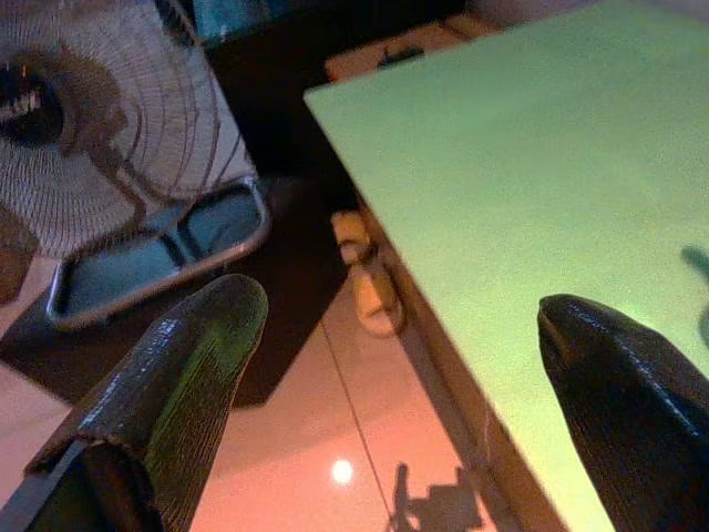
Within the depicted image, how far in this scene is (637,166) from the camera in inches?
14.72

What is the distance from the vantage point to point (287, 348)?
3.007ft

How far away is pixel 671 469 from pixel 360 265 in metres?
0.951

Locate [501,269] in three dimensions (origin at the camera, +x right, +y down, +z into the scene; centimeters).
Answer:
(10.1, 0.2, 32.4)

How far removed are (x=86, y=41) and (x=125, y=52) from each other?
0.043 m

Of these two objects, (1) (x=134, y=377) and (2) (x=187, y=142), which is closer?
(1) (x=134, y=377)

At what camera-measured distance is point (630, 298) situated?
29.2cm

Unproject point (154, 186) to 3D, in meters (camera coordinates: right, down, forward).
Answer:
(-0.325, -0.127, 0.710)

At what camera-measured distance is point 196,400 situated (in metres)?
0.070

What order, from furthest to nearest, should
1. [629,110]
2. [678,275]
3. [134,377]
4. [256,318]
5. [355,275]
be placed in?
[355,275]
[629,110]
[678,275]
[256,318]
[134,377]

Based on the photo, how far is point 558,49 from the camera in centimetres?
53.2

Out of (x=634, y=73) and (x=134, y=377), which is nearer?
(x=134, y=377)

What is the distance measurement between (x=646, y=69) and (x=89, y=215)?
749mm

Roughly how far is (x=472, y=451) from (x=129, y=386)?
81.0 centimetres

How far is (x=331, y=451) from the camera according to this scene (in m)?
0.816

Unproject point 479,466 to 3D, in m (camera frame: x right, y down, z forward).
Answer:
(0.200, 0.337, 0.765)

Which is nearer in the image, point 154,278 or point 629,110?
point 629,110

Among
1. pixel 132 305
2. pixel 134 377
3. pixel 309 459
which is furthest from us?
pixel 309 459

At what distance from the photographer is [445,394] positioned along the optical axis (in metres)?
0.843

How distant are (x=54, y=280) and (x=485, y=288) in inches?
29.46

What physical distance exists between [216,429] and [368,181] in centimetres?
35.5

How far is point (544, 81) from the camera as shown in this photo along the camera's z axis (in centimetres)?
48.7

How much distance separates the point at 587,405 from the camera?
81 millimetres
